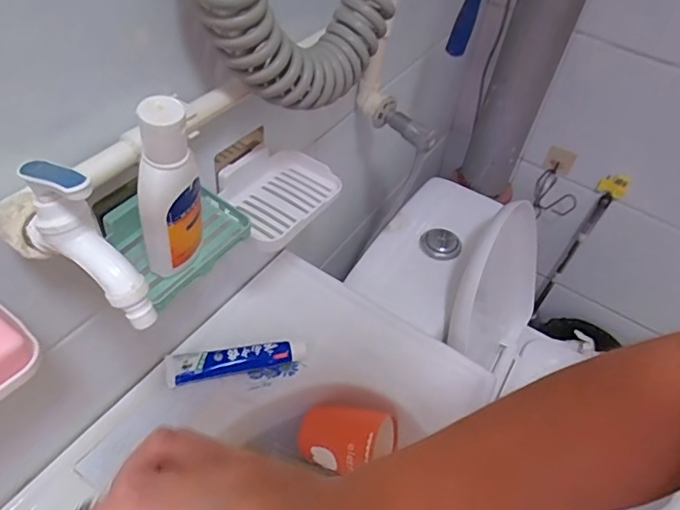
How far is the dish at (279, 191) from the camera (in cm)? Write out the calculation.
Edges: (250, 236), (326, 164)
Real size ≈ 11.3 cm
Apparent size = √((326 − 250)² + (236 − 164)²) = 105 px
Focal length ≈ 520 px
Distance from the camera = focal length × real size ÷ apparent size = 520 × 11.3 ÷ 105 = 56.0 cm
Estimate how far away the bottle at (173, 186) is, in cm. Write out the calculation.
Edges: (163, 95), (174, 274)
Real size ≈ 13.4 cm
Apparent size = √((174 − 163)² + (274 − 95)²) = 179 px
Distance from the camera = focal length × real size ÷ apparent size = 520 × 13.4 ÷ 179 = 38.9 cm
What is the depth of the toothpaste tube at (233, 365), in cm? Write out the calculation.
Edges: (165, 373), (304, 343)
Real size ≈ 17.4 cm
Apparent size = √((304 − 165)² + (373 − 343)²) = 142 px
Distance from the camera = focal length × real size ÷ apparent size = 520 × 17.4 ÷ 142 = 63.7 cm
